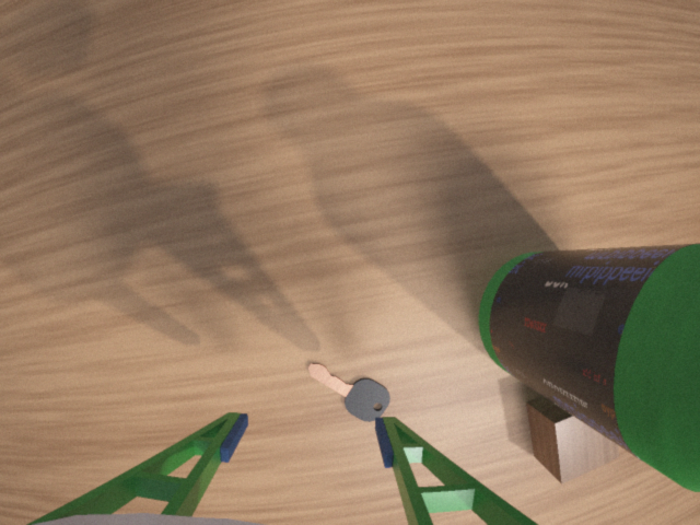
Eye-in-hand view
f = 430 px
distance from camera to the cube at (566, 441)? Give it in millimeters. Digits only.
158
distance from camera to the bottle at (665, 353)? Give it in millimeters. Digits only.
69
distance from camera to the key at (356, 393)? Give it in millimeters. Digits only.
185
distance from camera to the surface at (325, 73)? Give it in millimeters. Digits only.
187
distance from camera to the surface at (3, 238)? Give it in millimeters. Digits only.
182
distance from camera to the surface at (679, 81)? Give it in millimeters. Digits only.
193
